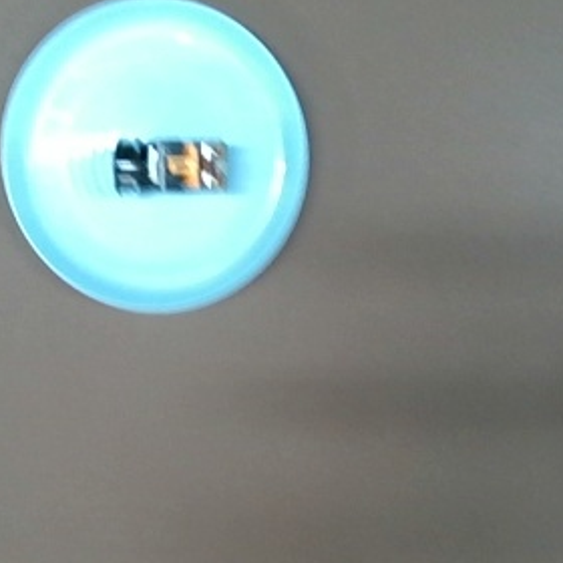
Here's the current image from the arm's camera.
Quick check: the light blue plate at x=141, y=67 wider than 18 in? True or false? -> False.
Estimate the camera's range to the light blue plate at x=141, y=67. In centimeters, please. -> Looks like 47.3 cm.
